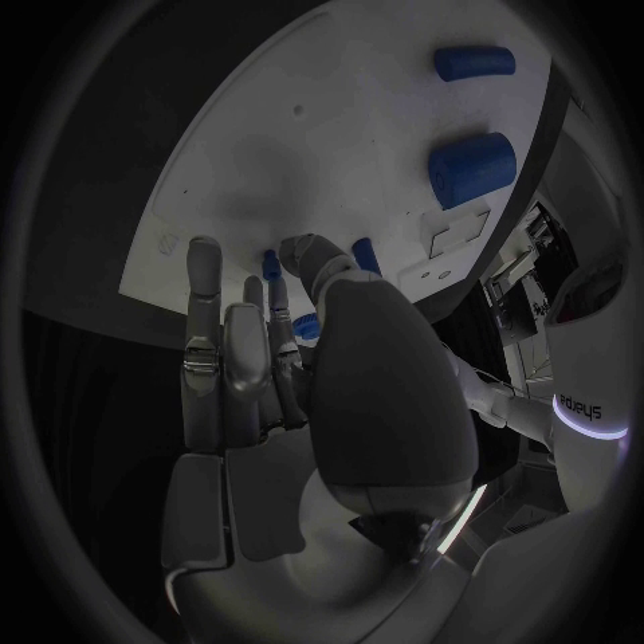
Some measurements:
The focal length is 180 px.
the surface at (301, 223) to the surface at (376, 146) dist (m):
0.06
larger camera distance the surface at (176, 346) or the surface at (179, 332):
surface at (176, 346)
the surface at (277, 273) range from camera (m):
0.12
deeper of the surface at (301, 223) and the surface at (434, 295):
surface at (434, 295)
